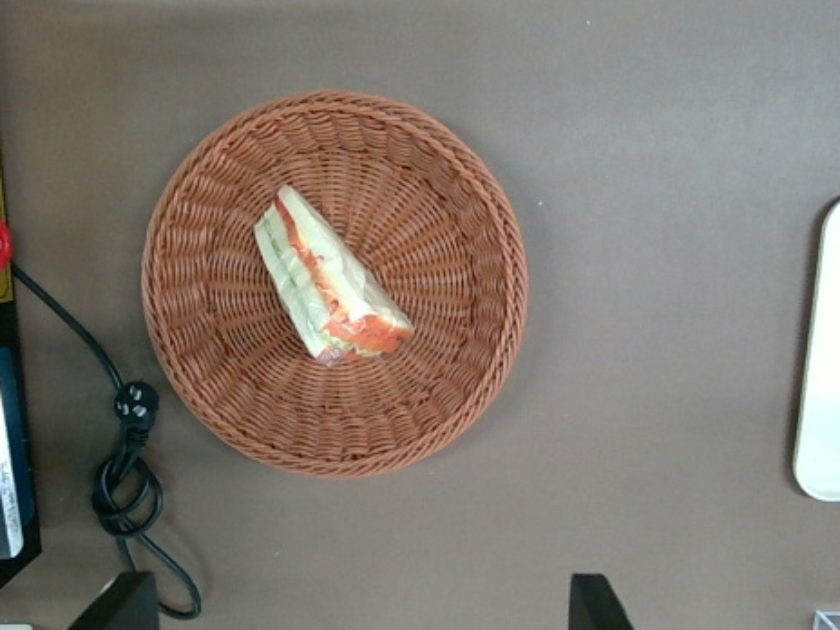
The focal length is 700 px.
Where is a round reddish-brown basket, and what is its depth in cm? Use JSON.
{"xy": [402, 189], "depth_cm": 55.4}
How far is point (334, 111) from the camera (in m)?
0.51
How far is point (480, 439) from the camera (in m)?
0.61
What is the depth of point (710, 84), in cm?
54.7
